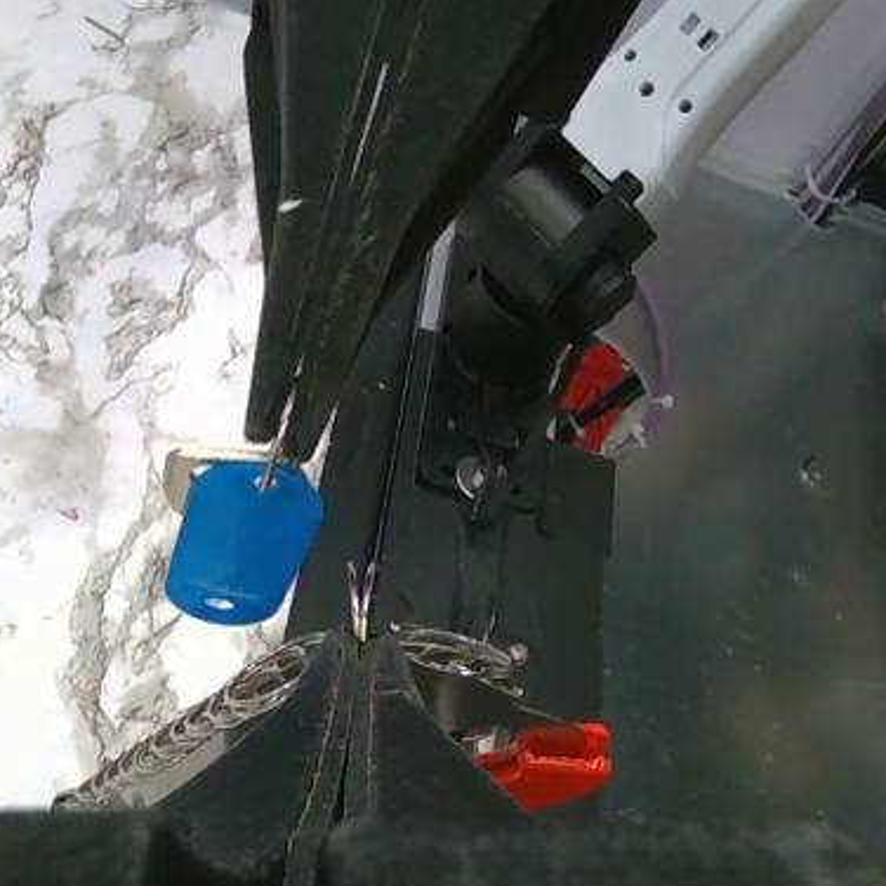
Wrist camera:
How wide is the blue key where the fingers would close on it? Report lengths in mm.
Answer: Close to 21mm.
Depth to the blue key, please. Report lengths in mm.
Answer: 153mm.
